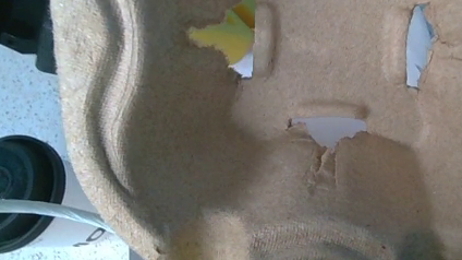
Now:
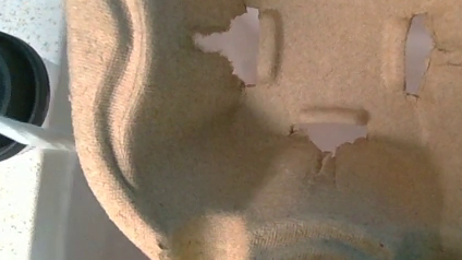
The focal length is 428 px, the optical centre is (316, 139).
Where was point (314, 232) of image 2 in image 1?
moved
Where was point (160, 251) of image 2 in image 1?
moved
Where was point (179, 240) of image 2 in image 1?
moved
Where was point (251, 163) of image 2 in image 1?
moved
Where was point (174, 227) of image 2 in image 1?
moved
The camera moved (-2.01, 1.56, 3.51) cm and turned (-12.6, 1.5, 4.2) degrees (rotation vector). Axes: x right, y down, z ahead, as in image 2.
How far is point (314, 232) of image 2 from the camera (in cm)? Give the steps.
Same point in image 1: it moved, so can't triangulate
Estimated depth ≈ 8.7 cm
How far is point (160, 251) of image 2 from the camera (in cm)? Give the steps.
Same point in image 1: it moved, so can't triangulate
Estimated depth ≈ 8.9 cm
